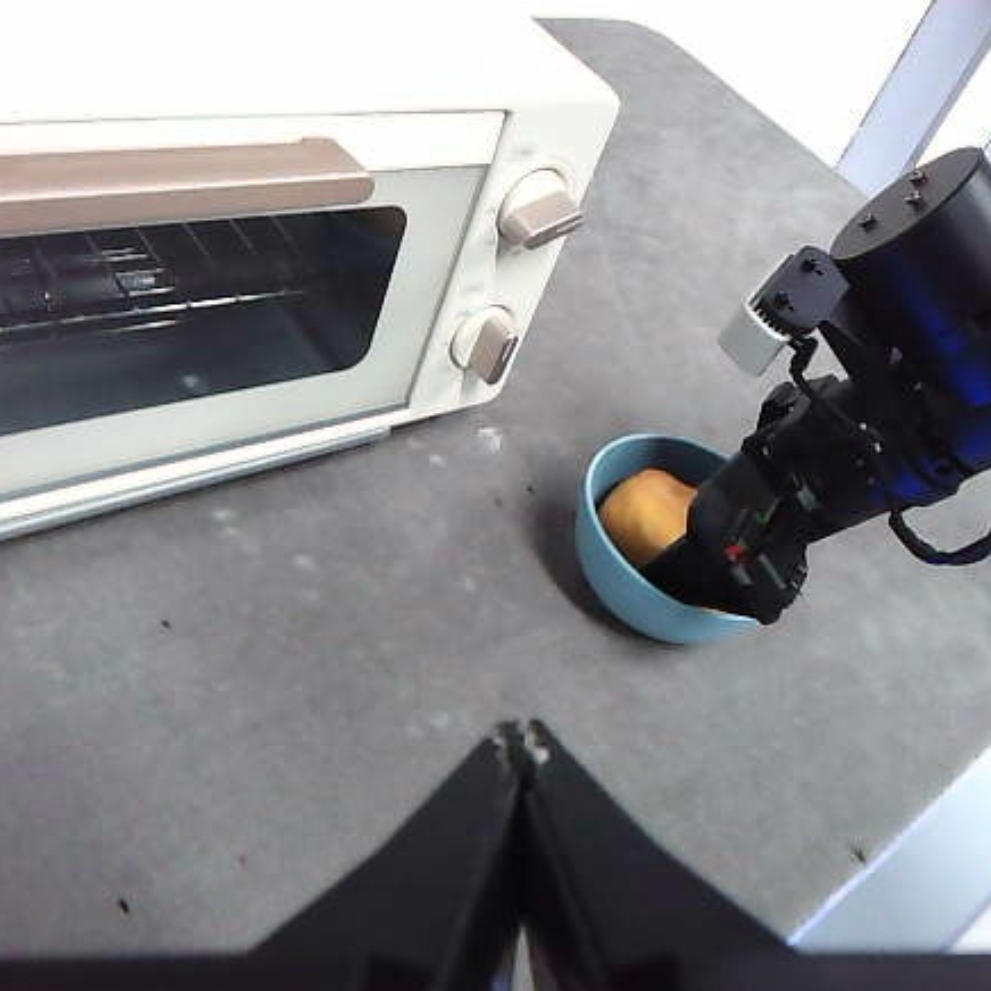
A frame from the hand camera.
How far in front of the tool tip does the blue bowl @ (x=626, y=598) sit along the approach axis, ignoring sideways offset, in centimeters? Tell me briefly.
About 35.2 centimeters along the axis.
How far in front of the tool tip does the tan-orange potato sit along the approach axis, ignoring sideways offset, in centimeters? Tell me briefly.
About 37.8 centimeters along the axis.
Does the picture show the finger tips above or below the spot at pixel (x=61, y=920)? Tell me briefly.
In the picture, the finger tips are above the spot at pixel (x=61, y=920).
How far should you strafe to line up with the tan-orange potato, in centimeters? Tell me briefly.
About 6.1 centimeters right, I think.
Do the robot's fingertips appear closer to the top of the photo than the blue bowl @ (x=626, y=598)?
No.
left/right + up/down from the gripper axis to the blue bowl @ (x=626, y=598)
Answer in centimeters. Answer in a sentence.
You'd move 5.1 centimeters right and 12.7 centimeters down.
